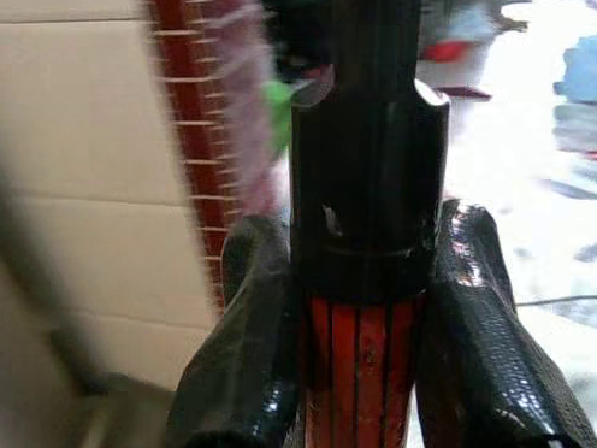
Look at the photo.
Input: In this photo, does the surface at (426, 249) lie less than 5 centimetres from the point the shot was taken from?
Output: No.
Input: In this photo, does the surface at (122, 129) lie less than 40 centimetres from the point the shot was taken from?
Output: No.
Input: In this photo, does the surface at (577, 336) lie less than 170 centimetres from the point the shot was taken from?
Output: Yes.
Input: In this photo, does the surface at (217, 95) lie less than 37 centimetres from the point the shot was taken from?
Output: No.
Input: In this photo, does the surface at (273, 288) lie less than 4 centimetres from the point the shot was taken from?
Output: No.
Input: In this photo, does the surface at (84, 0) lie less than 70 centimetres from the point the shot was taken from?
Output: Yes.
